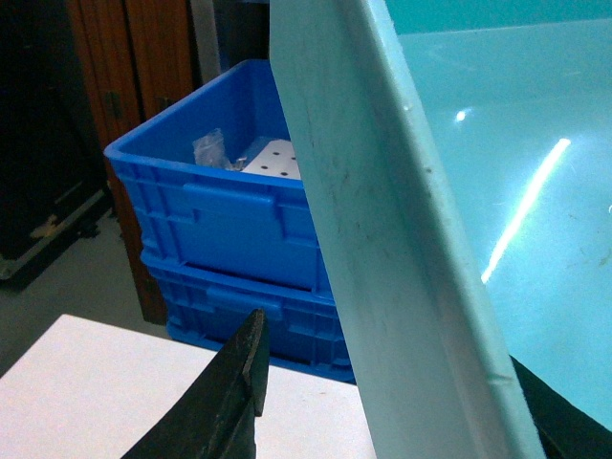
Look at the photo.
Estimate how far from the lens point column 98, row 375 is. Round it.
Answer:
I'd say 45 cm.
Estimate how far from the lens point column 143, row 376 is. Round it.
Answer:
I'd say 45 cm.
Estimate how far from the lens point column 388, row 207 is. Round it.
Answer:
I'd say 7 cm.
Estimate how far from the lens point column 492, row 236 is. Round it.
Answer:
I'd say 17 cm.
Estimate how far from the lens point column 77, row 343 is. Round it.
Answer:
I'd say 47 cm.
